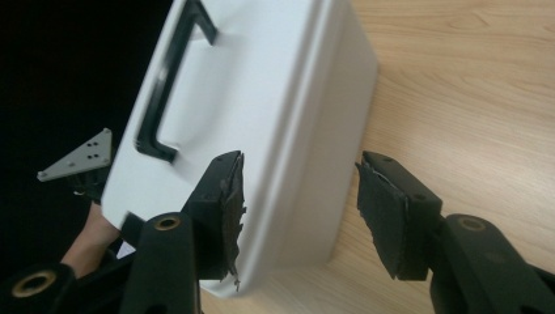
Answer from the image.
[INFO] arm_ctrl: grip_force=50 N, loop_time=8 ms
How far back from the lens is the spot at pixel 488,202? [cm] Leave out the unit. 21.1
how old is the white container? Can't tell from the photo.
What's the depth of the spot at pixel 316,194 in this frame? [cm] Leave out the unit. 21.2
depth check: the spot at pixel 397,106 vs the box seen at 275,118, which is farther spot at pixel 397,106
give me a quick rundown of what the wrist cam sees A white box-like container with a black handle sits on a light wood-grain surface, with the dark gripper fingers in the foreground. The background at the upper left is nearly black. On the left edge there's part of someone's hand or arm and a triangular metal plate with holes.
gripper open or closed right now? It's open, with a clear gap between the two fingers.
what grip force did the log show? 50 N
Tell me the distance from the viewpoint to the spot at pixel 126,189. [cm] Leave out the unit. 24.2
